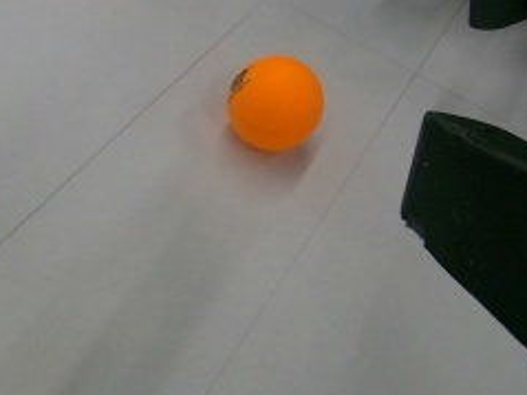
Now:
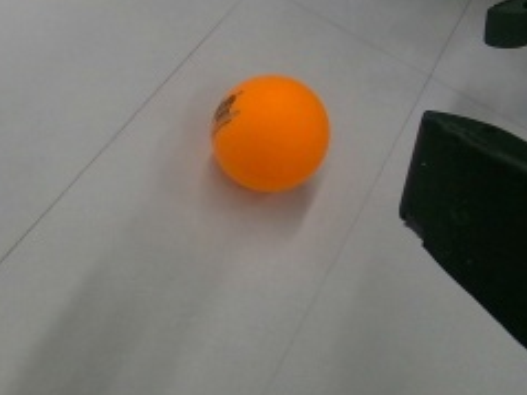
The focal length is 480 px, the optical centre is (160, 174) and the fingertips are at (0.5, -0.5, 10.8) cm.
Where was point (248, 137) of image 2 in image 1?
[256, 101]
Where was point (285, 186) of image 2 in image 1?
[285, 146]
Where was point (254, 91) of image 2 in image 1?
[263, 65]
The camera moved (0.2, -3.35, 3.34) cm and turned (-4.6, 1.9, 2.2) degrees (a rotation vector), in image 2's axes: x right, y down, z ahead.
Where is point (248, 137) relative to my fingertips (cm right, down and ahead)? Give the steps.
In image 1: (256, 101)
Lens distortion: small
Corrected for the turn = (256, 101) rotated by (4.6, -1.9, -2.2) degrees = (237, 58)
Disparity in y = 58 - 137 = -79 px
Pixels from centre = 58 - 174 = -116 px
Depth = (focal length × move down - pixels from centre × move ahead) / disparity = (480 × (-3.35) - (-116) × 3.34) / (-79) = (-1608 - (-387.44)) / (-79) = -1220.56 / (-79) = 15.5 cm
Right of the camera = (x - centre x) × depth / focal length = (248 - 160) × 15.5 / 480 = 2.8 cm
Down from the camera = (y - centre y) × depth / focal length = (137 - 174) × 15.5 / 480 = -1.2 cm
Offset = (right, down, depth) - fingertips = (2.8, -1.2, 15.5) - (0.5, -0.5, 10.8) = (2.3, -0.7, 4.7) cm
Would closing now pinch that exact spot? no
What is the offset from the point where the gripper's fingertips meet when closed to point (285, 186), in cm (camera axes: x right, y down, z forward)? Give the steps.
In image 1: (285, 146)
Lens distortion: small
Corrected for the turn = (285, 146) rotated by (4.6, -1.9, -2.2) degrees = (267, 103)
Disparity in y = 103 - 186 = -83 px
Pixels from centre = 103 - 174 = -71 px
Depth = (focal length × move down - pixels from centre × move ahead) / disparity = (480 × (-3.35) - (-71) × 3.34) / (-83) = (-1608 - (-237.14)) / (-83) = -1370.86 / (-83) = 16.5 cm
Right of the camera = (x - centre x) × depth / focal length = (285 - 160) × 16.5 / 480 = 4.3 cm
Down from the camera = (y - centre y) × depth / focal length = (186 - 174) × 16.5 / 480 = 0.4 cm
Offset = (right, down, depth) - fingertips = (4.3, 0.4, 16.5) - (0.5, -0.5, 10.8) = (3.8, 0.9, 5.7) cm
Would closing now pinch that exact spot? no
